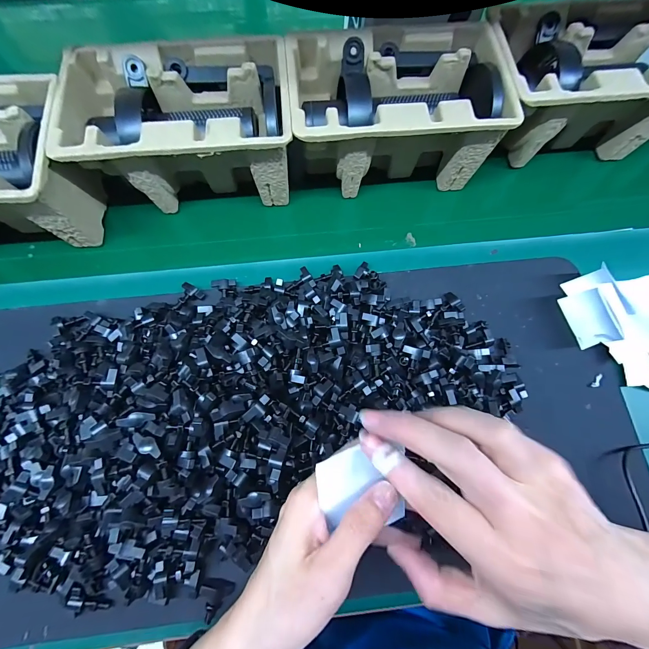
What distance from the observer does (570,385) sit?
329 mm

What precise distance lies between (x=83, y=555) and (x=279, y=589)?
0.206 meters

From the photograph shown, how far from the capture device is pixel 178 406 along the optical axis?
240mm

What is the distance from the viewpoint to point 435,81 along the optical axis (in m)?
0.347

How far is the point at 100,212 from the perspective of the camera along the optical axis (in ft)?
1.227

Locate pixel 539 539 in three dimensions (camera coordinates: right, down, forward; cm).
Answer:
(9.7, 9.7, 14.1)

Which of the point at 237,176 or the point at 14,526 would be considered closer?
the point at 14,526

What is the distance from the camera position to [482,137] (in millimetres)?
321

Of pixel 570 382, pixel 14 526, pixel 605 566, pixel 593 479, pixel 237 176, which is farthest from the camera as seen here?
pixel 237 176

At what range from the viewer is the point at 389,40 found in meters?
0.341

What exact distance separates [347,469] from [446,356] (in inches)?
7.23

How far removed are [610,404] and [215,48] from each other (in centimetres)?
55.1

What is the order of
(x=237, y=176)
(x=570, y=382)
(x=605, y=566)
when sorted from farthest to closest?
(x=237, y=176)
(x=570, y=382)
(x=605, y=566)

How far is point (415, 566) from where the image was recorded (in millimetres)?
171

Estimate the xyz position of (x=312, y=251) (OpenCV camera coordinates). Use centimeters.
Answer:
(-1.8, -10.5, 45.1)

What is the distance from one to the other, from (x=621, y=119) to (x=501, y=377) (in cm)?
36.6

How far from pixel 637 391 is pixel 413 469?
0.325 metres

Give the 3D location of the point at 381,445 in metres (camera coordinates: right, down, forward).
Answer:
(0.030, 0.063, 0.164)

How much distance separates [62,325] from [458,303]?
41.8 centimetres

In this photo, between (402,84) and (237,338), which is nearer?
(237,338)

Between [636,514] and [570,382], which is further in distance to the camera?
[570,382]

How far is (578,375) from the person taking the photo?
1.079 ft

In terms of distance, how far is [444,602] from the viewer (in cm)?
16.1
